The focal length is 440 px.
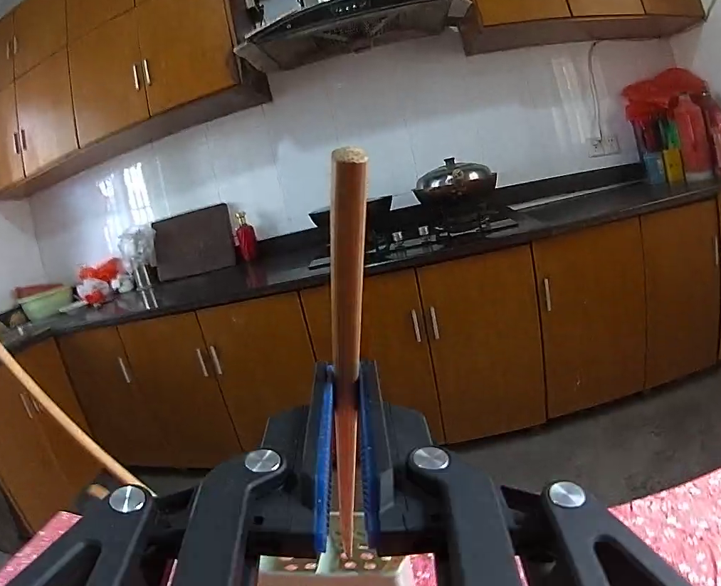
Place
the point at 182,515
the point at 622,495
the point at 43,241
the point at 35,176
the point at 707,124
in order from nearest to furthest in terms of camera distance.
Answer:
the point at 182,515 < the point at 622,495 < the point at 707,124 < the point at 35,176 < the point at 43,241

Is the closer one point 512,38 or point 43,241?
point 512,38

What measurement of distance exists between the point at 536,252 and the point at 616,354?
51.5 cm

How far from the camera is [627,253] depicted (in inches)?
51.27

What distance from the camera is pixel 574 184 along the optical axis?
5.882ft

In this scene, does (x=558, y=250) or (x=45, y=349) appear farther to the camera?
(x=45, y=349)

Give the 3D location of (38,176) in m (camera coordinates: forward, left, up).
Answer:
(1.723, 1.617, 0.558)

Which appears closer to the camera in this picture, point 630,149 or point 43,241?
point 630,149

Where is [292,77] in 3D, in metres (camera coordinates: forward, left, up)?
(1.815, 0.304, 0.973)

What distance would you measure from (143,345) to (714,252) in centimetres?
221.4

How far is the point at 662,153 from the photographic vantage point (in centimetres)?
153.0

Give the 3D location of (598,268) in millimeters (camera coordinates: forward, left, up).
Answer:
(1326, -799, 70)

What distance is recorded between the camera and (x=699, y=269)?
127.8 cm

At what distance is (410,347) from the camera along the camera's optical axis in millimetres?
1454

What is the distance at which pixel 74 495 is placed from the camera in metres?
1.483

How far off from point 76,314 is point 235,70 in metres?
1.303

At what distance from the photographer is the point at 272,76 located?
1.819 meters

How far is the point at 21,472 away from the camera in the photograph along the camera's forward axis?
1.243 metres

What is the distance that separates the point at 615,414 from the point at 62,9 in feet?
10.005

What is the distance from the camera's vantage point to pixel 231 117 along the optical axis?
1884 millimetres

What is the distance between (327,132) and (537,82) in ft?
3.264

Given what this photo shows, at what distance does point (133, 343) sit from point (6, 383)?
1.911ft

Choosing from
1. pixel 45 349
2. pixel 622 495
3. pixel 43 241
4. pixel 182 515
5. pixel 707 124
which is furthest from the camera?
pixel 43 241
